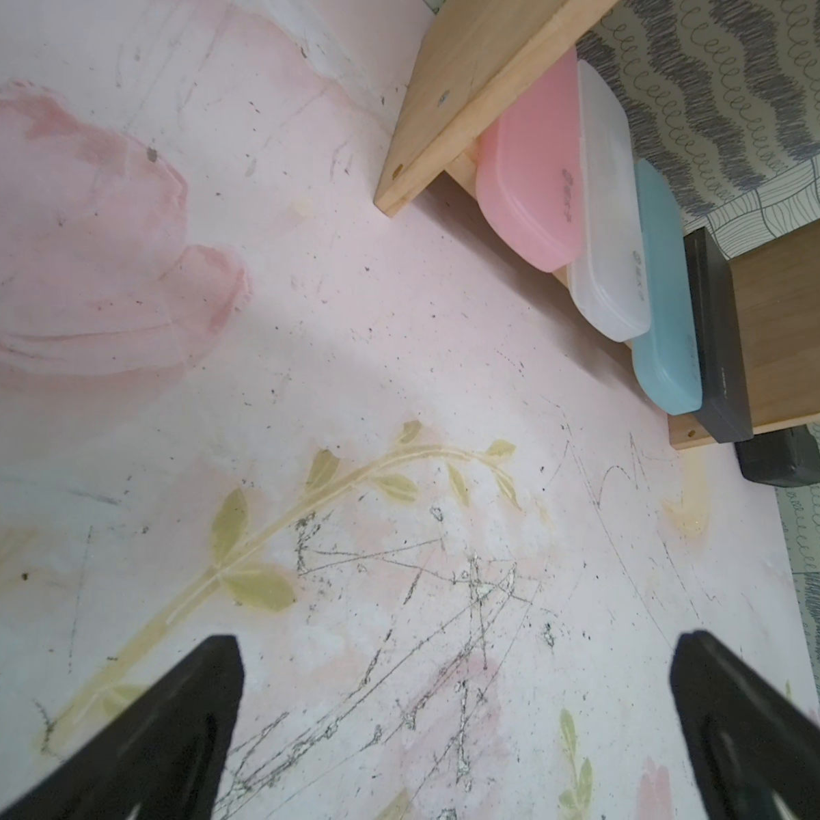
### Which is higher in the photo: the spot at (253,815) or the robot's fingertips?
The robot's fingertips

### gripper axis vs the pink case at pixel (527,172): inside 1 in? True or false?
False

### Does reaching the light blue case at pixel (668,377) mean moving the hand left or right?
Right

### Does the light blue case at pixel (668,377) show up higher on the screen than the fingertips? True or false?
True

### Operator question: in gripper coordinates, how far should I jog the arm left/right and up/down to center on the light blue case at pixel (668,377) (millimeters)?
Right 145 mm, down 43 mm

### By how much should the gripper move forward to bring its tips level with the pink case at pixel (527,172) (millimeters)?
Approx. 212 mm

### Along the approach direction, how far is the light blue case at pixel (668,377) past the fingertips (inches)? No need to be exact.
Approx. 9 in

